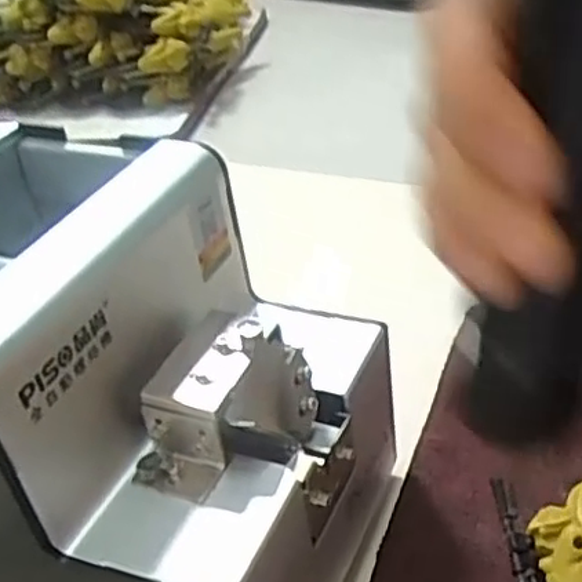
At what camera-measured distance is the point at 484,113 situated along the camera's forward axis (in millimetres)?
142

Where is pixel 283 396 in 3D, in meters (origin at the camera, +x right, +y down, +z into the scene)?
(-0.002, 0.034, 0.260)

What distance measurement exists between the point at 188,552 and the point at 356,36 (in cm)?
76.2

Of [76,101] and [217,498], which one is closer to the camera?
[217,498]

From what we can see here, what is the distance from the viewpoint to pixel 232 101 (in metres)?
0.700

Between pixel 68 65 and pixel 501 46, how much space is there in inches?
23.63

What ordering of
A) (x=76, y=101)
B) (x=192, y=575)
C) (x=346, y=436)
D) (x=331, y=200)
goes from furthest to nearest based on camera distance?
(x=76, y=101)
(x=331, y=200)
(x=346, y=436)
(x=192, y=575)

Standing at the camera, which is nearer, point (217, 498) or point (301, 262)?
point (217, 498)

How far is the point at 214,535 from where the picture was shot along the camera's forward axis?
230 mm

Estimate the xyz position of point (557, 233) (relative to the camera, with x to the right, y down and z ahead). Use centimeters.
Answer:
(4.8, -1.0, 14.3)

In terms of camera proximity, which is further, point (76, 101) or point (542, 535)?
point (76, 101)

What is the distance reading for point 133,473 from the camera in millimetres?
249

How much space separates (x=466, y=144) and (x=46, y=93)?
62.6 centimetres

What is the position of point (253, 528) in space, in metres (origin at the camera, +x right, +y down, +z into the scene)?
(-0.010, 0.067, 0.229)

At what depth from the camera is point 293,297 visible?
60.8 cm

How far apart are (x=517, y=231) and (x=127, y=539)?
0.490 ft

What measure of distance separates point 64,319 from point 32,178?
0.100 m

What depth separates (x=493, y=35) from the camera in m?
0.145

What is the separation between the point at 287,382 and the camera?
26.3cm

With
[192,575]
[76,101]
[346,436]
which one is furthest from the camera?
[76,101]

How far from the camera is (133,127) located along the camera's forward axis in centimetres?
65.9

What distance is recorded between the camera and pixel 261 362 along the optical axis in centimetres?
25.7

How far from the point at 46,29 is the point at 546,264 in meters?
0.604
